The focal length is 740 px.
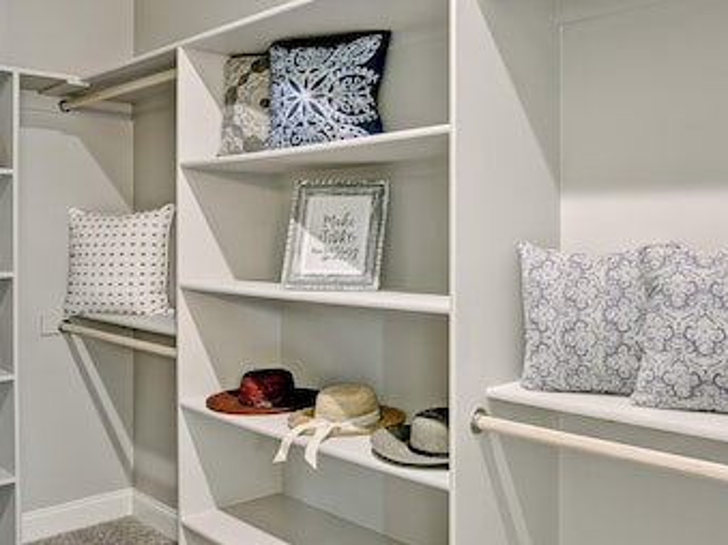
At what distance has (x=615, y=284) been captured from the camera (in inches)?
55.7

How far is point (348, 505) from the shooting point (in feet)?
7.69

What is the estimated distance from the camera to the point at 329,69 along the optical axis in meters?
2.04

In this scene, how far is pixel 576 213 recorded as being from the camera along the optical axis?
1667mm

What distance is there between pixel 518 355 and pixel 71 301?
206 cm

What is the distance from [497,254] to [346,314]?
2.79 feet

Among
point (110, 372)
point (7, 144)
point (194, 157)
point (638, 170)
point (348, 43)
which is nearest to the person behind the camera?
point (638, 170)

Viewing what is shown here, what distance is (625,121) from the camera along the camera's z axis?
5.12ft

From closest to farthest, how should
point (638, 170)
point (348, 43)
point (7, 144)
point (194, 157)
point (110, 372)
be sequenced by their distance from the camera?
1. point (638, 170)
2. point (348, 43)
3. point (194, 157)
4. point (7, 144)
5. point (110, 372)

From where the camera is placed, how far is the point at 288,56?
2.12 m

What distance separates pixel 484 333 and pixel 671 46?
0.73 meters

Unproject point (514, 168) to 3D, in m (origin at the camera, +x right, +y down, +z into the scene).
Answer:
(0.33, -0.23, 1.61)

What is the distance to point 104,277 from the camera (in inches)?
117

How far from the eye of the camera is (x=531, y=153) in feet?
5.37

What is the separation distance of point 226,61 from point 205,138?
0.26 m

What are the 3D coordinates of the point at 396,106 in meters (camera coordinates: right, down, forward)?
(0.10, -0.47, 2.09)

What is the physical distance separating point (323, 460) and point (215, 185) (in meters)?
0.94

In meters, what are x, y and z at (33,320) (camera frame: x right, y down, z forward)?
(-1.35, 0.20, 3.34)

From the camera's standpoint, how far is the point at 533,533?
5.51 ft

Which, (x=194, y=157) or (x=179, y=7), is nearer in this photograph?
(x=194, y=157)

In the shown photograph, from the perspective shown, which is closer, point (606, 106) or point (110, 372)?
point (606, 106)

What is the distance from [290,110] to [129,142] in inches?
64.4

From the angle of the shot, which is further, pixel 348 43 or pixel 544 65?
pixel 348 43
